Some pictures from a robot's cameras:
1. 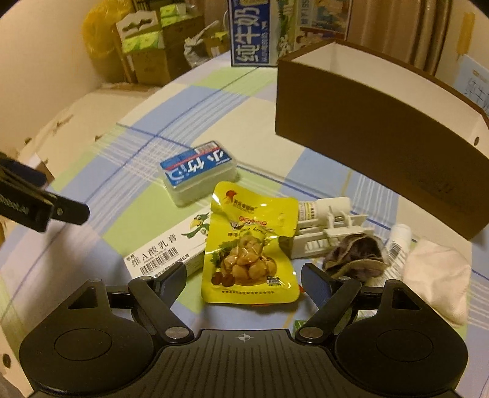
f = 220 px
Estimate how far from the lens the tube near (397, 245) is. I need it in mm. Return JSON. {"result_mm": 189}
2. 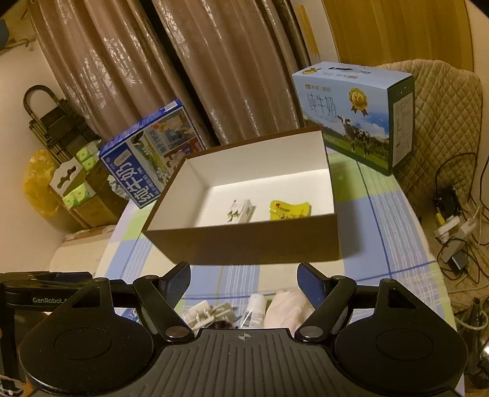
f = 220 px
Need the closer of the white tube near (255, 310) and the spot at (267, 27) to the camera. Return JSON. {"result": "white tube near (255, 310)"}
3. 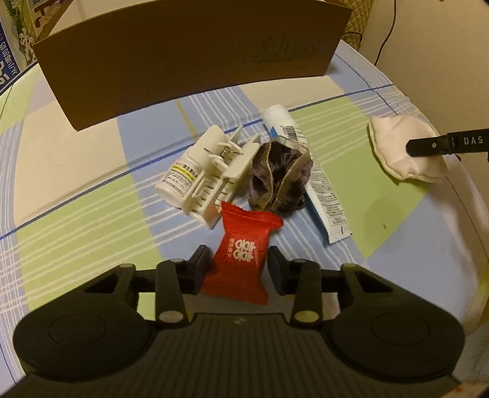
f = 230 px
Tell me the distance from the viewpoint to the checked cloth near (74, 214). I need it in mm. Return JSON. {"result_mm": 166}
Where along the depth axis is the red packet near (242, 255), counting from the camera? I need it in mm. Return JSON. {"result_mm": 146}
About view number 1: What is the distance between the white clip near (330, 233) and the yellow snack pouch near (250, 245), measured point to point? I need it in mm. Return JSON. {"result_mm": 67}
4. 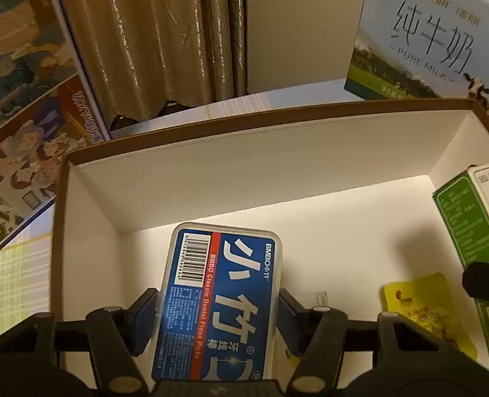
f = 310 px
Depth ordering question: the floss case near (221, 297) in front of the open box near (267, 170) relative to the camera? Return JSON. {"result": true}
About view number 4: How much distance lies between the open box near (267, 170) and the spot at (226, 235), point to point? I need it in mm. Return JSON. {"result_mm": 105}
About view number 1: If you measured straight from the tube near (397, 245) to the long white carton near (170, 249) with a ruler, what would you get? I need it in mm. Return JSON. {"result_mm": 218}
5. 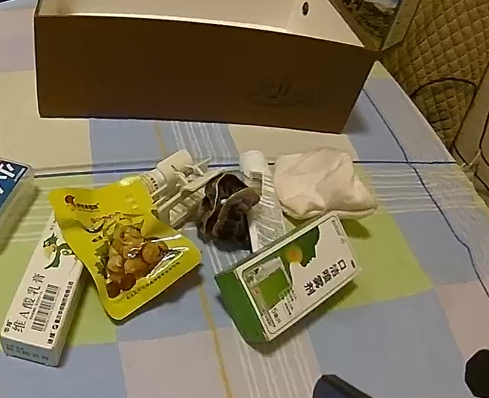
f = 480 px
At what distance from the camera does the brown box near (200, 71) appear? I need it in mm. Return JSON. {"result_mm": 462}
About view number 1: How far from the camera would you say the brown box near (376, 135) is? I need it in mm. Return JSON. {"result_mm": 220}
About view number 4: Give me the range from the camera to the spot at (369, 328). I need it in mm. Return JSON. {"result_mm": 91}
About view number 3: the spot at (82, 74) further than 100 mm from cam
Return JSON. {"result": true}
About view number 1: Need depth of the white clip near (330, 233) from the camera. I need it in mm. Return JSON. {"result_mm": 180}
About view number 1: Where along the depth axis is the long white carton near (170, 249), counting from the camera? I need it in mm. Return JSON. {"result_mm": 194}
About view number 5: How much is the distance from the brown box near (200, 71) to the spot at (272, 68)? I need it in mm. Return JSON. {"result_mm": 73}
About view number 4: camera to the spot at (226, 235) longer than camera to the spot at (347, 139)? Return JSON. {"result": false}
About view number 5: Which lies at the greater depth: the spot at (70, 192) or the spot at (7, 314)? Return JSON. {"result": "spot at (70, 192)"}
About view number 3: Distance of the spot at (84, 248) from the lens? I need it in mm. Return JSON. {"result_mm": 157}
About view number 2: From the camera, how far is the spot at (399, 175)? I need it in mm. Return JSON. {"result_mm": 577}
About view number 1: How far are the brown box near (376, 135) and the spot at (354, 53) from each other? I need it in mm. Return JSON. {"result_mm": 261}
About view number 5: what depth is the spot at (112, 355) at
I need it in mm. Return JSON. {"result_mm": 313}
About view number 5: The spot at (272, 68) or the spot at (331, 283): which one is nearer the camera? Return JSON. {"result": "spot at (331, 283)"}
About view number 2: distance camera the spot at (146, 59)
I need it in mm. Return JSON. {"result_mm": 1168}
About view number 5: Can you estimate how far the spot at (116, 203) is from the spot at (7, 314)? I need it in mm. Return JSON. {"result_mm": 128}
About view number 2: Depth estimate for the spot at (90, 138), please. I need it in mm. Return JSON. {"result_mm": 1687}
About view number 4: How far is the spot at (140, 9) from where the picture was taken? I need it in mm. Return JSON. {"result_mm": 993}
